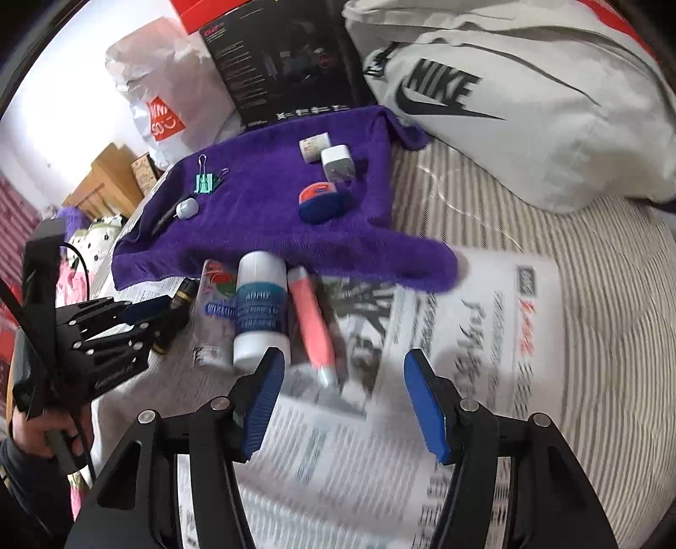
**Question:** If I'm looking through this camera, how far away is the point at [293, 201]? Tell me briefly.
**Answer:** 23.6cm or so.

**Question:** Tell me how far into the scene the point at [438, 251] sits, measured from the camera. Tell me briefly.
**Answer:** Somewhere near 14.5cm.

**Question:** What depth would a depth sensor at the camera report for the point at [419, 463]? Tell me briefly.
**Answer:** The depth is 11.2cm.

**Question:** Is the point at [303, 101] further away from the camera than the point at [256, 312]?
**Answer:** Yes

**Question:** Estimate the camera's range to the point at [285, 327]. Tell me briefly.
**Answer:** The camera is 16.0cm from the point at [285, 327].

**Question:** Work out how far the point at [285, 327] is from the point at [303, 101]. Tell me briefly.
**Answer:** Roughly 35.1cm in a straight line.

